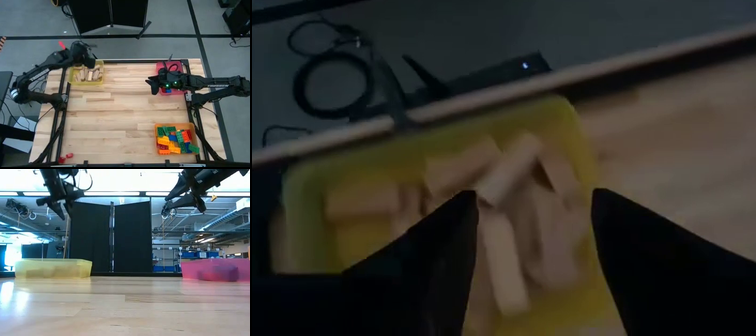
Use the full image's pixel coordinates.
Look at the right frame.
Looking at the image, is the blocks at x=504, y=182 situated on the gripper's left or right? Pretty sure it's left.
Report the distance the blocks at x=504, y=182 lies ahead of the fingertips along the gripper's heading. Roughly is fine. Still 0.19 meters.
